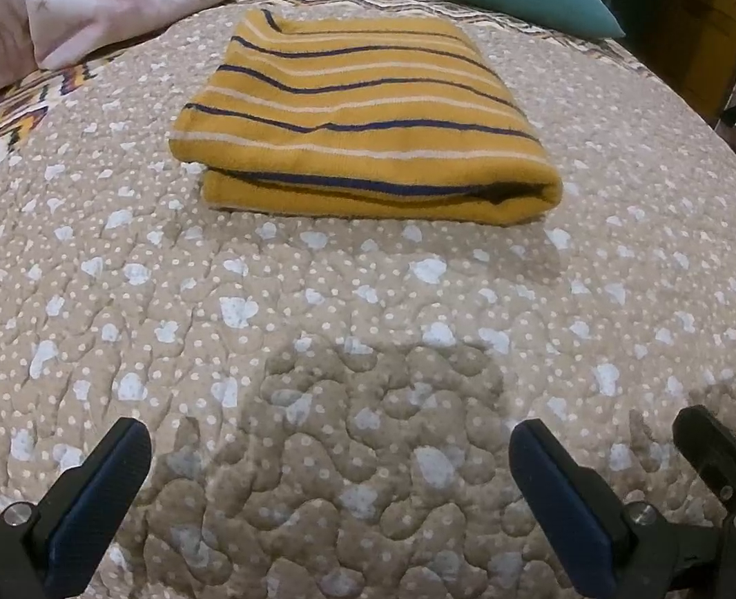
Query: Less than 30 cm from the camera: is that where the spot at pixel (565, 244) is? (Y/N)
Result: Y.
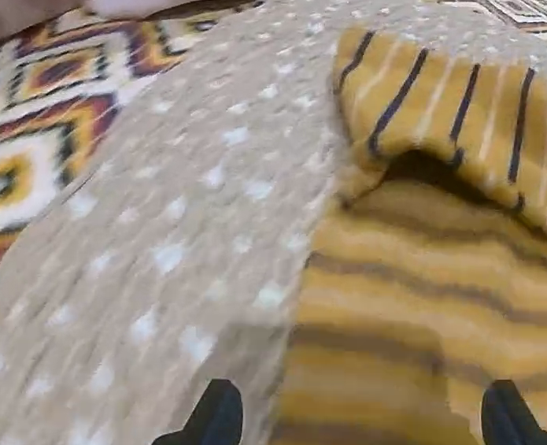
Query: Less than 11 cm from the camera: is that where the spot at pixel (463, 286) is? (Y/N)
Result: N.
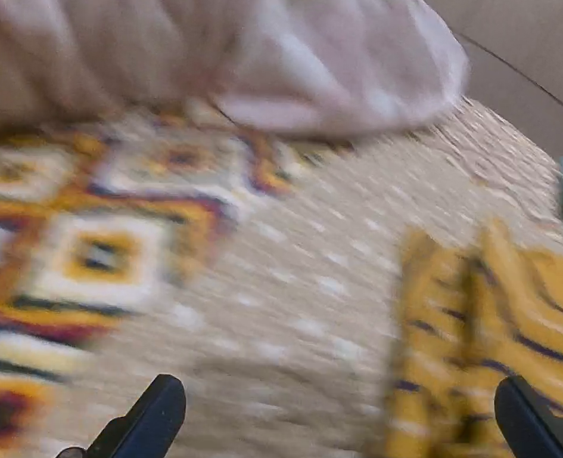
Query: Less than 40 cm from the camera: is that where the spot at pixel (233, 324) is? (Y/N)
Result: Y.
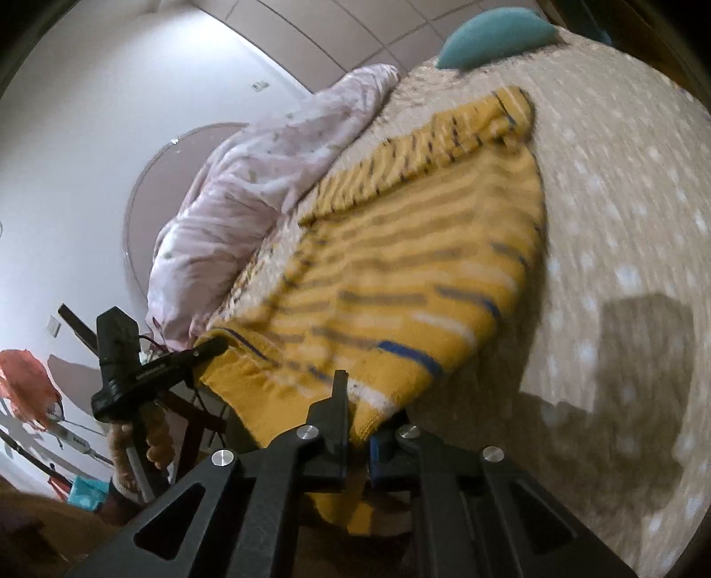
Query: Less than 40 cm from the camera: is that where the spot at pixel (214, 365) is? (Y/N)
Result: Y.
